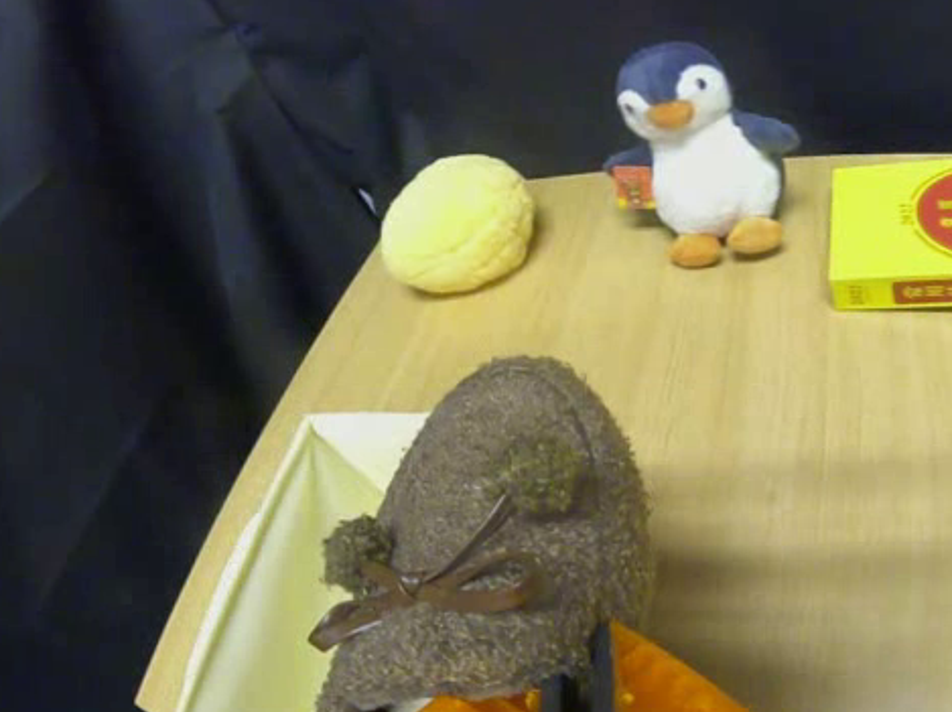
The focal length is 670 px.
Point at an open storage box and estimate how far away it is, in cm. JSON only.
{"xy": [270, 599], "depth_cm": 34.7}
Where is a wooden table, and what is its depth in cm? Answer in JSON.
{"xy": [940, 475], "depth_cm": 41.0}
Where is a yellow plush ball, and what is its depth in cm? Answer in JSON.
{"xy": [457, 224], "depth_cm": 63.6}
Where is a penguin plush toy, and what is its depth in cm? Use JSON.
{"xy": [701, 153], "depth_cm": 56.9}
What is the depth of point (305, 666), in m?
0.360
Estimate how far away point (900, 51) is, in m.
0.621
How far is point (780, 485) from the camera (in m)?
0.448
